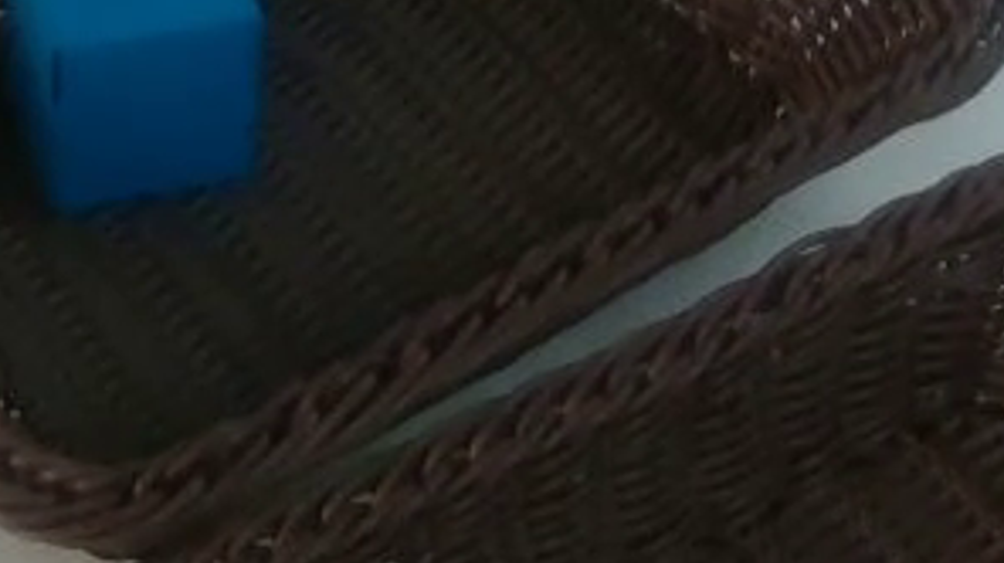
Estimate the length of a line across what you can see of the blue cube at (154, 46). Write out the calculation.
Actual size: about 5.7 cm
Edge pixels: (15, 66), (263, 32)
Size in the image = sqrt((263 - 15)^2 + (66 - 32)^2) = 250 px
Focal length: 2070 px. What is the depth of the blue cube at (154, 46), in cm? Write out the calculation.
Depth = focal length * actual size / size in the image = 2070 * 5.7 / 250 = 47.2 cm
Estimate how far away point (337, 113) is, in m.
0.525
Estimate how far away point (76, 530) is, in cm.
39.6
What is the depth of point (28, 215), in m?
0.499
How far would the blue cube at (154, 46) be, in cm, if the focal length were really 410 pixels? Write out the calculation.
Depth = focal length * actual size / size in the image = 410 * 5.7 / 250 = 9.3 cm
